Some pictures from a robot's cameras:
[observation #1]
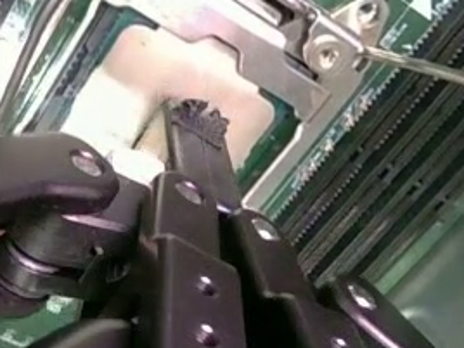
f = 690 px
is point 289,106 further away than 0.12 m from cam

Yes.

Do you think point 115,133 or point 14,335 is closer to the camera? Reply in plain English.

Weighing point 115,133 against point 14,335 for camera distance, the nearer is point 115,133.

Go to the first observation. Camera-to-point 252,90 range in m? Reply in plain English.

The estimated depth of point 252,90 from the camera is 0.16 m.

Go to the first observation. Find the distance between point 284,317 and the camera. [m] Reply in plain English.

From the lens, point 284,317 is about 0.10 m away.

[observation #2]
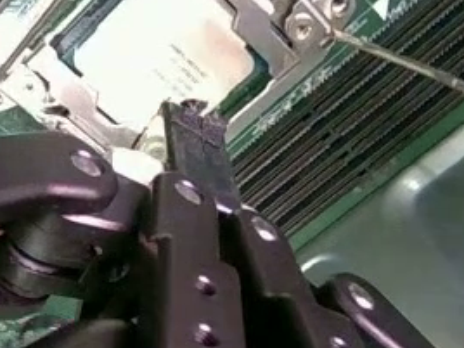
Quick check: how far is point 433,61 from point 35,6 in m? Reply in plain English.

From point 433,61 to point 35,6 it is 0.12 m.

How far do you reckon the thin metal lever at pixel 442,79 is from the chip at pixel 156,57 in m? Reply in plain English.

Measured point to point, the thin metal lever at pixel 442,79 and the chip at pixel 156,57 are 0.09 m apart.

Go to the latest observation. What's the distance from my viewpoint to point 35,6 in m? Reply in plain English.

Measured from the camera, point 35,6 is 0.19 m away.

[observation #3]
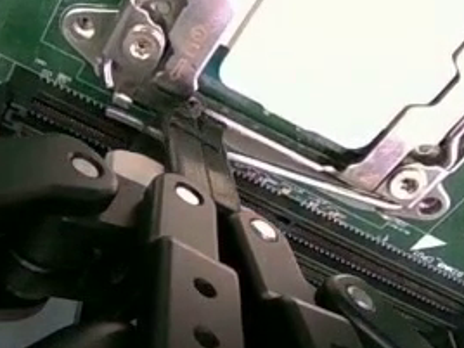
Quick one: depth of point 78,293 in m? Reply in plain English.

The image puts point 78,293 at a depth of 0.11 m.

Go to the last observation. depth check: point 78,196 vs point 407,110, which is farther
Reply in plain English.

Between point 78,196 and point 407,110, the one lying at greater depth is point 407,110.

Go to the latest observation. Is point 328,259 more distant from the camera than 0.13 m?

Yes.

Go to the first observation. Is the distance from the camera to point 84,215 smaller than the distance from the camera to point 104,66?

Yes.

